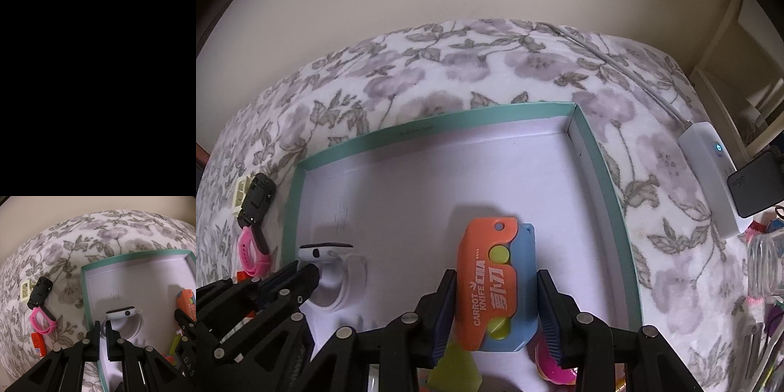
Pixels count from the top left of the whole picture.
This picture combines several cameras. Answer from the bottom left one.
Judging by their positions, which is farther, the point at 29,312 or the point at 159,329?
the point at 29,312

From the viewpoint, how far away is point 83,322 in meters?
0.140

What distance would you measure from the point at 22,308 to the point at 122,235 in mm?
305

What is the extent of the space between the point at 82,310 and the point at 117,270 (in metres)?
0.086

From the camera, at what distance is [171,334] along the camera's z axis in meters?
0.100

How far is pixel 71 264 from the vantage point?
0.571ft

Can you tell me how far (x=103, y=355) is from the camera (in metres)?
0.117

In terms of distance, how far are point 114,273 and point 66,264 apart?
0.330 feet

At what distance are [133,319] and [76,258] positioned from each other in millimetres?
153

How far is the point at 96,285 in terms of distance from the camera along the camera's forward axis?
0.487 feet

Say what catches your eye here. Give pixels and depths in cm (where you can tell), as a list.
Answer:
- black clip (40, 290): 15.2 cm
- orange tube (38, 344): 13.0 cm
- pink band (43, 319)
- white smartwatch (121, 313): 9.9 cm
- teal-rimmed box (139, 255): 12.5 cm
- cream clip (25, 291): 16.5 cm

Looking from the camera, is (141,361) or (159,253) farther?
(159,253)

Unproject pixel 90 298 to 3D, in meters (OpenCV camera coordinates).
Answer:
(-0.010, 0.006, 0.140)

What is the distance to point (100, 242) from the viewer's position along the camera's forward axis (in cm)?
17.5

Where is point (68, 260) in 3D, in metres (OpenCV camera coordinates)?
(-0.061, -0.071, 0.180)

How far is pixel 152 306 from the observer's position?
12.0 cm

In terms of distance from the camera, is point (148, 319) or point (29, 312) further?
point (29, 312)

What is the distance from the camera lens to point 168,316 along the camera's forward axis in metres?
0.110
